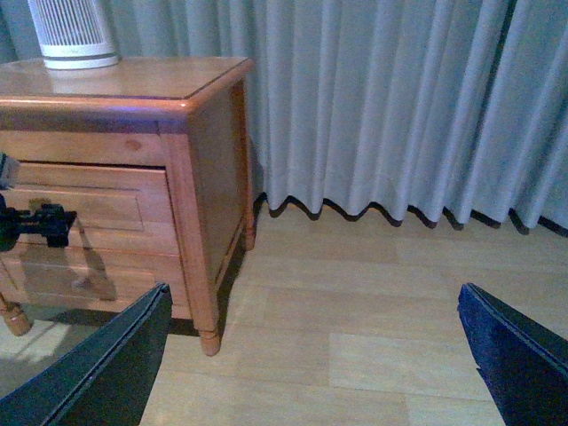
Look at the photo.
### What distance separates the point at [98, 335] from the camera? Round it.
8 centimetres

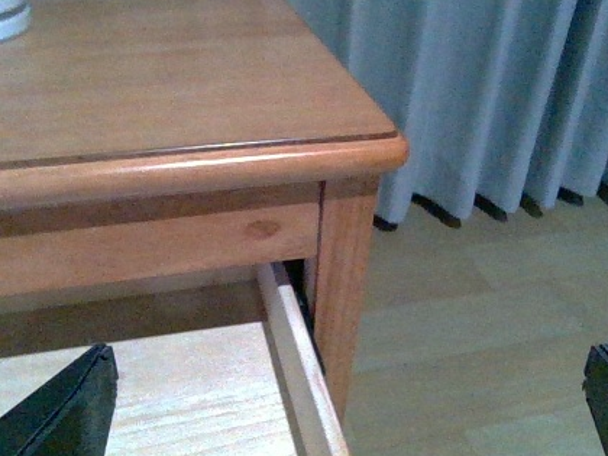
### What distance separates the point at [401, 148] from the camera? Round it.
35 centimetres

